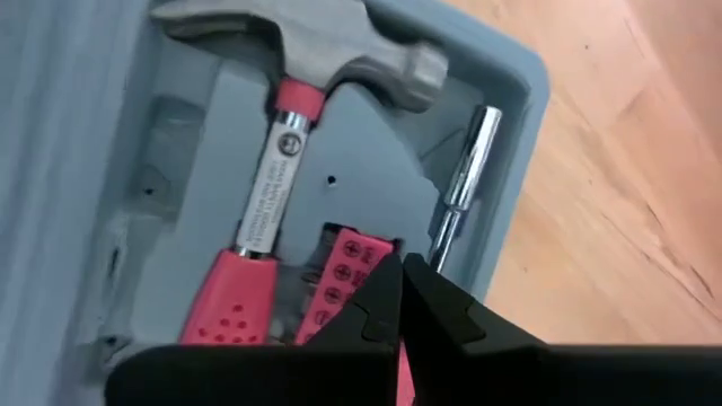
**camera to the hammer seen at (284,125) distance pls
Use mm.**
Its depth is about 95 millimetres.

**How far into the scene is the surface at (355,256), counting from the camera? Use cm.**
About 10.5 centimetres from the camera.

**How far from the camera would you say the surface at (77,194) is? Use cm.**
The depth is 8.5 centimetres.

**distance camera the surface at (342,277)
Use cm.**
It's about 10.5 centimetres away.

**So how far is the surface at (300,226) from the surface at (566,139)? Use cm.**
Approximately 11.6 centimetres.

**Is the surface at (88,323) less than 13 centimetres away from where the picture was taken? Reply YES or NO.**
YES

